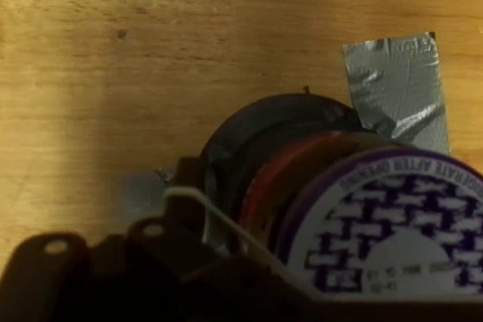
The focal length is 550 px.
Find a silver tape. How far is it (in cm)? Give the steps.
Location: (392, 71)
Edge pixels: (352, 104), (441, 92)
Apparent size = sqrt((441 - 352)**2 + (104 - 92)**2) = 90 px
Physical size ~ 4.7 cm
Depth = focal length * physical size / apparent size = 550 * 4.7 / 90 = 28.7 cm
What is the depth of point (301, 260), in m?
0.133
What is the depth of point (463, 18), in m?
0.278
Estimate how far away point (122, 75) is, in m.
0.255
